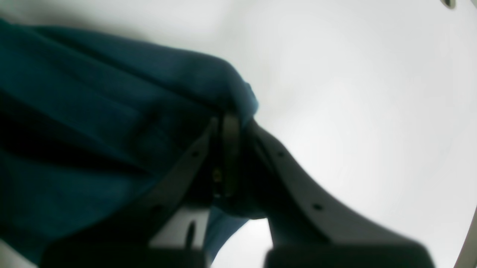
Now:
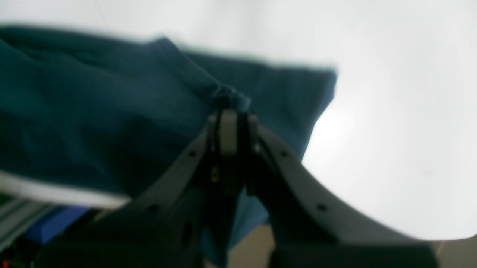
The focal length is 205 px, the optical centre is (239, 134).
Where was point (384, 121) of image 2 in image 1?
out of view
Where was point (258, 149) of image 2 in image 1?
on the gripper
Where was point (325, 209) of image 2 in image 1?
on the gripper
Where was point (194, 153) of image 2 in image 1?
on the gripper
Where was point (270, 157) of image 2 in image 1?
on the gripper
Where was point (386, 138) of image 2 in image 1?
out of view
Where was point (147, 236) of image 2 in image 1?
on the gripper
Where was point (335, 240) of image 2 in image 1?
on the gripper
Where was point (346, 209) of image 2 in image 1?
on the gripper
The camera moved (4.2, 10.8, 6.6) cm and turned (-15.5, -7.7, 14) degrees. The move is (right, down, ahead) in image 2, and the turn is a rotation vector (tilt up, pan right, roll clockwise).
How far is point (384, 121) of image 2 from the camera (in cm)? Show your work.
In image 1: out of view, so can't triangulate
Depth ≈ 20.5 cm
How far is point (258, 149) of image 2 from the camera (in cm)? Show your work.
In image 1: it moves with the camera, so can't triangulate
Depth ≈ 8.9 cm
